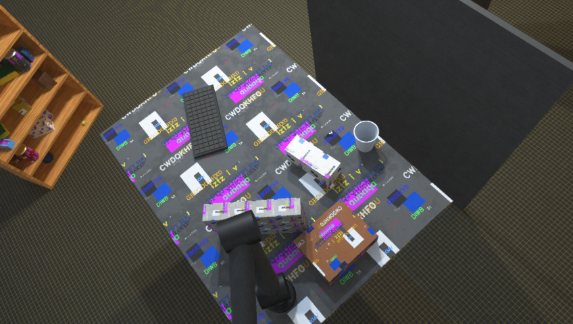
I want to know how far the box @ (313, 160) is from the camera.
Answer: Around 1.3m.
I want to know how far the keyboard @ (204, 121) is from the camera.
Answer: Around 1.5m.
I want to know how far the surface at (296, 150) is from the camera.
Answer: Around 1.4m.
